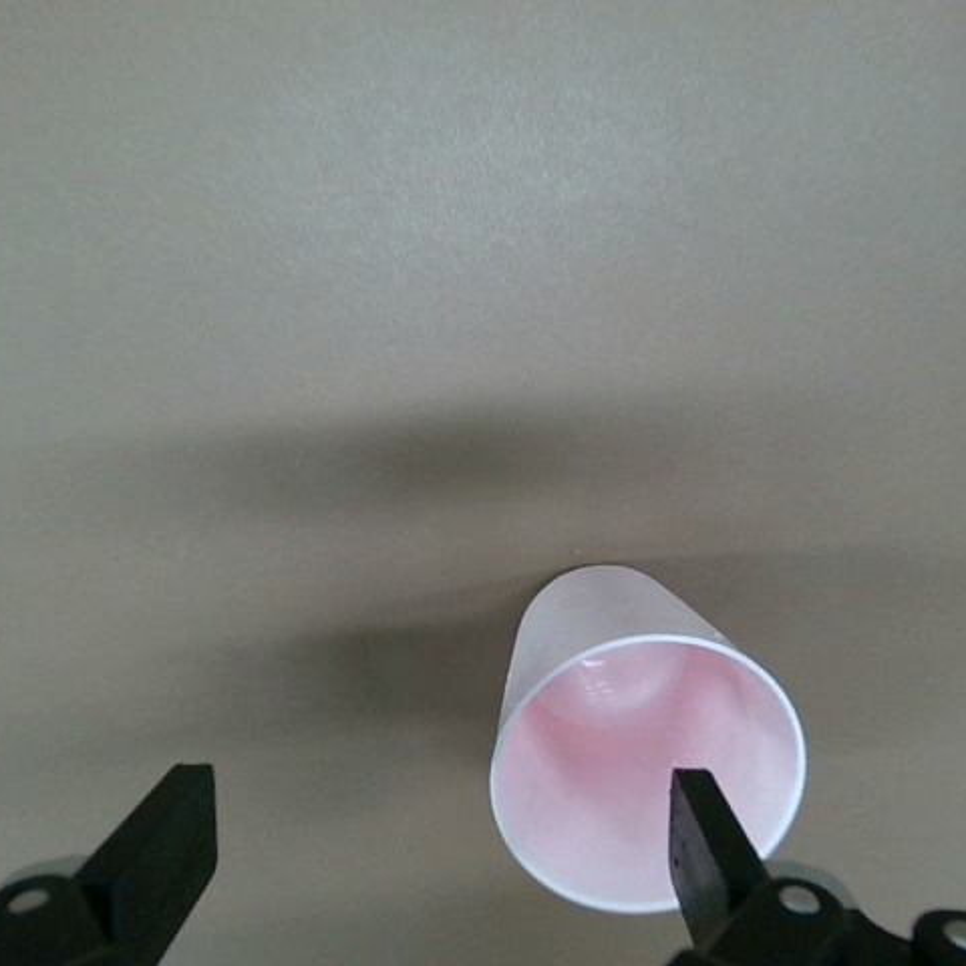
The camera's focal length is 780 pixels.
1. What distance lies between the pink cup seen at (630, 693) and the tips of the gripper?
About 0.112 meters
